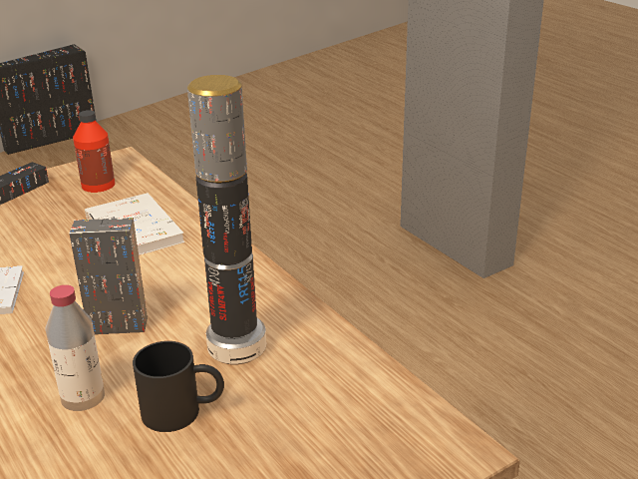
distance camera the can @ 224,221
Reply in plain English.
3.6 ft, roughly.

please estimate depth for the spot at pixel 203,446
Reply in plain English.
3.5 ft from the camera.

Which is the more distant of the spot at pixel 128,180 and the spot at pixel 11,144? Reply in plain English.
Probably the spot at pixel 11,144.

